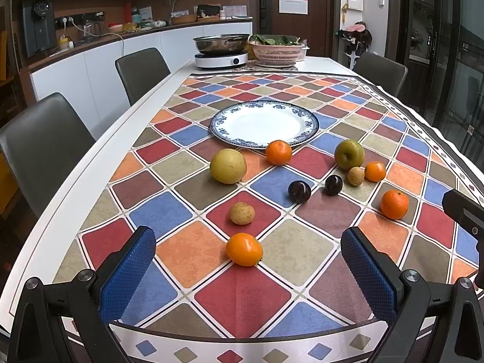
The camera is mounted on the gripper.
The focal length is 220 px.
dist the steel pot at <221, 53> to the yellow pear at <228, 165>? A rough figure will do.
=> 792 mm
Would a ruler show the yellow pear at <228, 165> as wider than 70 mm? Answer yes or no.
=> no
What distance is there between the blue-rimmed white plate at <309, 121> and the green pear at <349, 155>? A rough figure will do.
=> 161 mm
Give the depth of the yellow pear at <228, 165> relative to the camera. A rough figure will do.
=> 290 mm
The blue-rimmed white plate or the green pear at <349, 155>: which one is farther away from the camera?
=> the blue-rimmed white plate
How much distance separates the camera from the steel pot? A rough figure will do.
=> 904 mm
